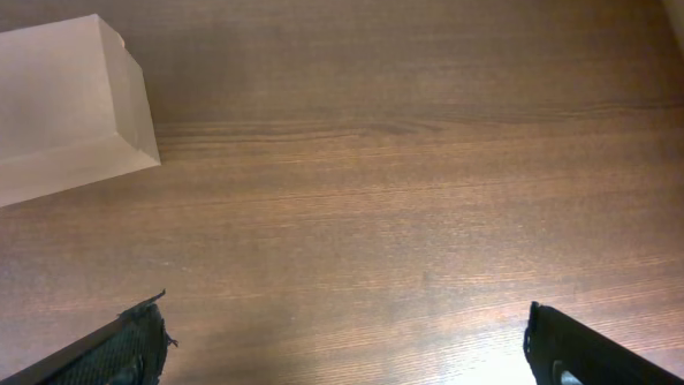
Prompt: How far off is pixel (511, 105) from whoever took this picture? Measure in millimeters.
Response: roughly 485 millimetres

Prompt: Check whether pixel (151, 82) lies at a greater depth than pixel (22, 54).
Response: yep

Prompt: Estimate depth: pixel (426, 170). Measure in millimeters.
Response: roughly 457 millimetres

Prompt: the depth at pixel (408, 186)? Measure in millimeters.
Response: roughly 451 millimetres

Prompt: Judging from the image, how far is pixel (58, 182) from pixel (22, 54)? Measure in millimeters.
Response: roughly 130 millimetres

Prompt: Calculate the distance from pixel (6, 302) to pixel (408, 186). Measure in millimeters.
Response: roughly 453 millimetres

